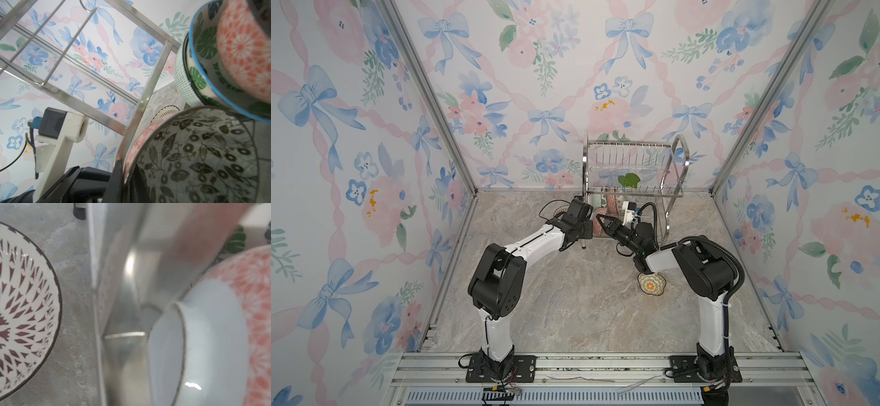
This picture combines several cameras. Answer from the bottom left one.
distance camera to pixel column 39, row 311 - 0.18 m
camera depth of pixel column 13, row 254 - 0.18 m
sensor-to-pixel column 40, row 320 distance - 0.18 m
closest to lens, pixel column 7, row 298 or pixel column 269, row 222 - Pixel column 269, row 222
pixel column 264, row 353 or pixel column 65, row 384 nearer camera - Pixel column 264, row 353
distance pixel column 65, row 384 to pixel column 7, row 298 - 0.08 m
